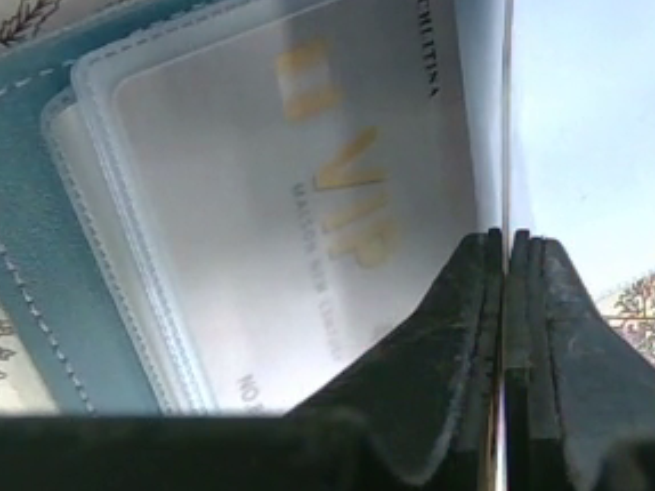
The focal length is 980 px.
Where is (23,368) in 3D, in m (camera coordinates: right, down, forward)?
(-0.044, 0.018, 0.160)

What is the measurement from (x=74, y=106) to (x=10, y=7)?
15mm

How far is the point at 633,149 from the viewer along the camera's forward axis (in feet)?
0.61

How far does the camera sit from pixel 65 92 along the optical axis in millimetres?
138

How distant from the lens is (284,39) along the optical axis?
0.463 feet

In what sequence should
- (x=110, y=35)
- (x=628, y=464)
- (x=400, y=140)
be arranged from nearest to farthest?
(x=628, y=464), (x=110, y=35), (x=400, y=140)

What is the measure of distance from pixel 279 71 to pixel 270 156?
0.01 metres

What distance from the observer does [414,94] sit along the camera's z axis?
0.16 m

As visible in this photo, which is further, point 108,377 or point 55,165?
point 108,377

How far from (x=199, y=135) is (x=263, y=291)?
30 millimetres

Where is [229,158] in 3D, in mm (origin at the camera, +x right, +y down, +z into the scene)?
(-14, -13, 147)

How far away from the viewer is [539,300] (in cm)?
11.0

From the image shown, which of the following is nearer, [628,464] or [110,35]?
[628,464]

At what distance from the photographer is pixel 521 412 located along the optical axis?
8.2 cm

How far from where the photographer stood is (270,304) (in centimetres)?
16.3

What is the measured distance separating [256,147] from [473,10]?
40mm

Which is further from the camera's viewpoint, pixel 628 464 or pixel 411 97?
pixel 411 97

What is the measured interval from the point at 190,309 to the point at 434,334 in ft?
0.21

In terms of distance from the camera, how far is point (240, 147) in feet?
0.48

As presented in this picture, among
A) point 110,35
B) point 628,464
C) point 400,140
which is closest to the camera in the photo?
point 628,464

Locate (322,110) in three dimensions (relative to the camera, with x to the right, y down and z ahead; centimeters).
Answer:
(0.0, -2.0, 15.0)

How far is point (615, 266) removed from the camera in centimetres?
20.4

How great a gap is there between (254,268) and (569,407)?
0.08m
